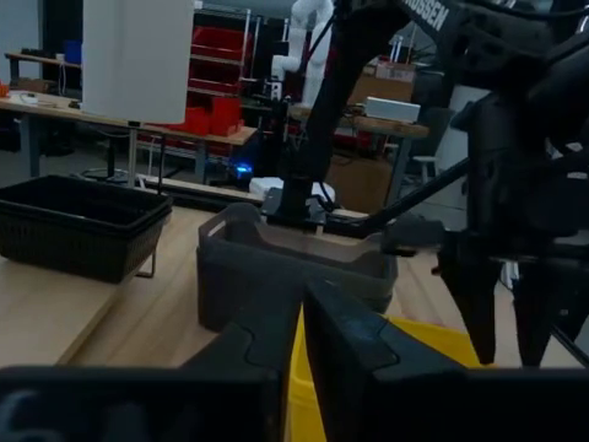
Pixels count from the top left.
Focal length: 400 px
How far laterally do the gripper fingers have to travel to be aligned with the grey basket at 259,259? Roughly is fine.
Answer:
2 centimeters to the left
What offset, measured in the gripper's frame, separates the fingertips from the yellow basket at 450,341? Roughly is fine.
Answer:
15 centimeters to the right, 16 centimeters down and 20 centimeters forward
Left/right offset of the black basket at 74,226 with respect to the end effector? Roughly is fine.
Answer:
19 centimeters to the left
Tell me the along-axis distance from the gripper's tips to the grey basket at 259,259. Roughly is fine.
Answer:
roughly 25 centimeters
